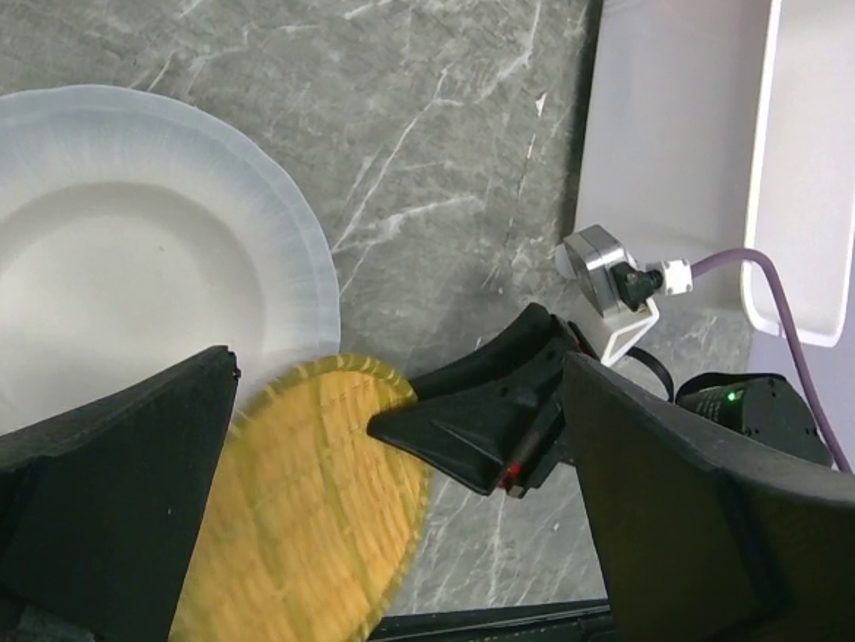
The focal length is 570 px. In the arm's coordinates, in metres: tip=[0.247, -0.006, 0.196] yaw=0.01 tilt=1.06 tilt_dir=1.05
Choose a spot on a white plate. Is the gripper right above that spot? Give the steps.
White plate: at (132, 236)
Where the gripper would land: (174, 319)
Error right in the image: about -0.020 m
Error up in the image: about 0.039 m
Image right, in the arm's axes = (cos(yaw), sin(yaw)) = (cos(0.01), sin(0.01)) = (1.000, 0.010)
Image up, in the arm's axes = (-sin(yaw), cos(yaw)) = (-0.010, 1.000)
Move = error right * image right + error up * image up = -0.020 * (1.000, 0.010) + 0.039 * (-0.010, 1.000) = (-0.020, 0.039) m
New position = tip + move = (0.247, -0.006) + (-0.020, 0.039) = (0.227, 0.033) m
Distance to move = sqrt((-0.020)^2 + 0.039^2) = 0.044 m
Lined up (within 0.02 m)? 0.044 >= 0.02, so no
